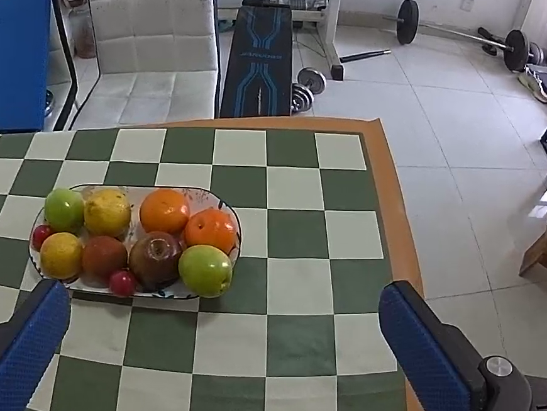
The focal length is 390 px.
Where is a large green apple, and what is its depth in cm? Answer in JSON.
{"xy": [206, 269], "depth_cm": 39.2}
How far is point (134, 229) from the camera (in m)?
0.503
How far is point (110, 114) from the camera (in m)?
1.113
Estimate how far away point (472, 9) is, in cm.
208.7
